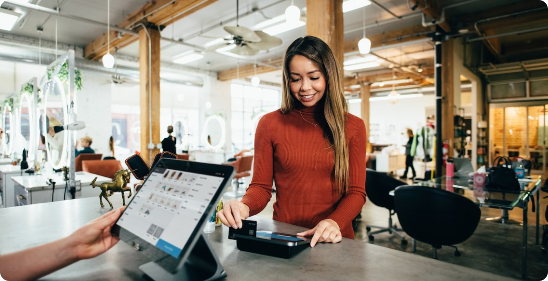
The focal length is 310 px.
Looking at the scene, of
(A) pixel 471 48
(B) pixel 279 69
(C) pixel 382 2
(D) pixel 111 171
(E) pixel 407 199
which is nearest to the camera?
(E) pixel 407 199

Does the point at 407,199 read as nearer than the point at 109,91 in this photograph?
Yes

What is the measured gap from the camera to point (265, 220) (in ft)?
4.46

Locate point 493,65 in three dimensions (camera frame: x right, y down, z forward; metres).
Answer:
(6.03, -2.04, 8.46)

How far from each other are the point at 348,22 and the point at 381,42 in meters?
1.30

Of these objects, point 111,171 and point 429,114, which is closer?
point 111,171

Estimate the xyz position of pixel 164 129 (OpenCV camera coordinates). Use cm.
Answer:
(-471, -48, 1327)

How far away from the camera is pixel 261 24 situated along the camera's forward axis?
6.67 m

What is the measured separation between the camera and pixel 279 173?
1394 millimetres

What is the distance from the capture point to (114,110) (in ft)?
38.8

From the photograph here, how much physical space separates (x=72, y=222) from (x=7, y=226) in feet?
0.71

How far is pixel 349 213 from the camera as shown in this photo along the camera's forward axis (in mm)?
1200

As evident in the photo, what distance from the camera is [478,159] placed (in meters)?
9.04

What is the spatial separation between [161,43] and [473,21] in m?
7.63

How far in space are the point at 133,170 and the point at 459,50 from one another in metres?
8.84

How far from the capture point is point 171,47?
29.6ft

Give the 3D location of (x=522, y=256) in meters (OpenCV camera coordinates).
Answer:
(2.23, 1.04, 2.77)

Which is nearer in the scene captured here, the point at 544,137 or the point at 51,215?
the point at 51,215

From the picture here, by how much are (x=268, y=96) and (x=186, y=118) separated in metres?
4.35

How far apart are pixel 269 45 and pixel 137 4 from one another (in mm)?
3179

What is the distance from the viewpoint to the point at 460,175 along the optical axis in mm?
4184

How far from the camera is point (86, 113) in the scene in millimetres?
9297

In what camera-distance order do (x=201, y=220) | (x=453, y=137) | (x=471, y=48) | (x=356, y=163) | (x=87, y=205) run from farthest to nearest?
(x=471, y=48) > (x=453, y=137) > (x=87, y=205) > (x=356, y=163) > (x=201, y=220)
